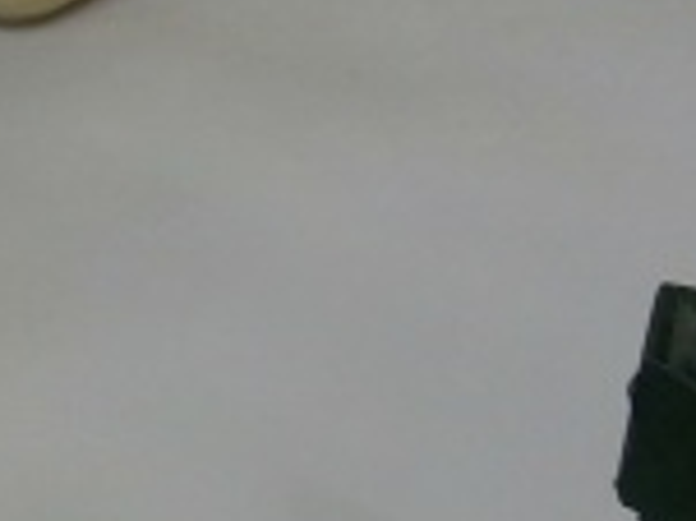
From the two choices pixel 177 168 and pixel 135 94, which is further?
pixel 135 94

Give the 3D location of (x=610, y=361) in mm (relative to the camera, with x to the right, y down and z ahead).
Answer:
(55, 22, 232)

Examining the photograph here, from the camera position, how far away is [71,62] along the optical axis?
1.041 ft

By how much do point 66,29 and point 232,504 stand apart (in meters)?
0.208

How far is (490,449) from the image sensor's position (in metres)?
0.206

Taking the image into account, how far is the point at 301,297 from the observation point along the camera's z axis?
0.776ft

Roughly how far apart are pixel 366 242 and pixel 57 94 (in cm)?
11.3

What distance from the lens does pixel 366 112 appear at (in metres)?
0.307

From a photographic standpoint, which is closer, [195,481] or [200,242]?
[195,481]

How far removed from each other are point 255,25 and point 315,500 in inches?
8.05

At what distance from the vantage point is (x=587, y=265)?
0.850ft

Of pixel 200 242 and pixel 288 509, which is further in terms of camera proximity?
pixel 200 242

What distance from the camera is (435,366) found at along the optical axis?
223mm

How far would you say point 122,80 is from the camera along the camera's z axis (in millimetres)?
309

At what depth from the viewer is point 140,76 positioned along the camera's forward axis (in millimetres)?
314

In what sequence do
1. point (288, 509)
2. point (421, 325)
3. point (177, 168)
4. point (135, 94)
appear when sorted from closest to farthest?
point (288, 509)
point (421, 325)
point (177, 168)
point (135, 94)

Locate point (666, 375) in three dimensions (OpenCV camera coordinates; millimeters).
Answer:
(28, 10, 98)

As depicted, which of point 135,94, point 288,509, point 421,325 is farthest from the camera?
point 135,94

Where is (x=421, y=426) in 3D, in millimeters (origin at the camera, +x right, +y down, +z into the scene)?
(14, 34, 209)

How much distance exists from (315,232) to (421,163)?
0.046 meters

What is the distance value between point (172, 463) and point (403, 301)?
7.2cm

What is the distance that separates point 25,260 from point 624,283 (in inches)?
5.63

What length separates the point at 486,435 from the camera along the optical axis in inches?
8.23
